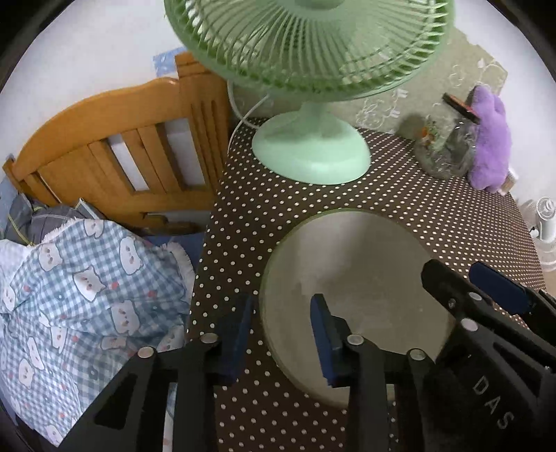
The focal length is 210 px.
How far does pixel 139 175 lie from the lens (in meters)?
0.42

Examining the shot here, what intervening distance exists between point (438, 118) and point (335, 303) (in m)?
0.43

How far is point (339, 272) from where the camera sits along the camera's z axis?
147mm

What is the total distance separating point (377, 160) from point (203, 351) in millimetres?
324

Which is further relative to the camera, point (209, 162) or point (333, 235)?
point (209, 162)

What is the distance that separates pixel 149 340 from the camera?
13.57 inches

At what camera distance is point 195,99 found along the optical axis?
0.864ft

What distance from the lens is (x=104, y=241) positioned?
43.3 centimetres

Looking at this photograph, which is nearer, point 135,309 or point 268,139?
point 268,139

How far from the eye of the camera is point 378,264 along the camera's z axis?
145 mm

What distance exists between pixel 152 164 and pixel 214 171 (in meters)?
0.15

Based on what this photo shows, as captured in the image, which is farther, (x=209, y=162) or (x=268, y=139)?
(x=209, y=162)

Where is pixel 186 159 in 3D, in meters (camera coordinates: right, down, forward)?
(-0.199, -0.175, 0.399)

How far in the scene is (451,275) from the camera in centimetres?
8.3

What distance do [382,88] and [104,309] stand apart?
23.34 inches

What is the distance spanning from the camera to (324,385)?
0.09m

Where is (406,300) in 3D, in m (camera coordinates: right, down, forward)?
(0.092, 0.042, 0.132)

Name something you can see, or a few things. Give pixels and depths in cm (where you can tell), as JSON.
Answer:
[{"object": "grey-green bowl", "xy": [358, 278], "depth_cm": 14.8}, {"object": "dotted brown tablecloth", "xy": [250, 216], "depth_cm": 22.0}, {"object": "checked blanket", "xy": [80, 296]}]
